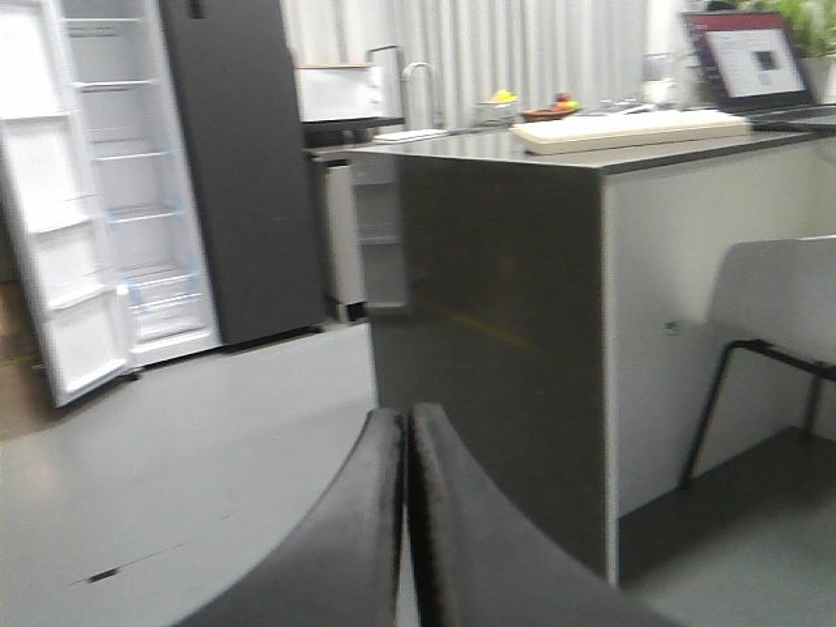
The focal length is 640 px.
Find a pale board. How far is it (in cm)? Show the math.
Location: (627, 128)
Endpoints: (518, 139), (746, 119)
Span in the image = sqrt((746 - 518)**2 + (139 - 119)**2) = 229 px
Actual span ~ 43.1 cm
Depth = focal length * actual span / span in the image = 640 * 43.1 / 229 = 120.5 cm
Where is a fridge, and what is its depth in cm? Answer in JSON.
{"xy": [242, 171], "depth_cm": 272.8}
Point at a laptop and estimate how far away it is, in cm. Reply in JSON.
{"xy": [745, 59], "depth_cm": 142.6}
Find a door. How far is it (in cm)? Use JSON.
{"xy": [52, 261], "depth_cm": 228.3}
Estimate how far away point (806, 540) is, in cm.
149.8
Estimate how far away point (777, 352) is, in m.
1.482
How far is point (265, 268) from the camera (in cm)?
287.1
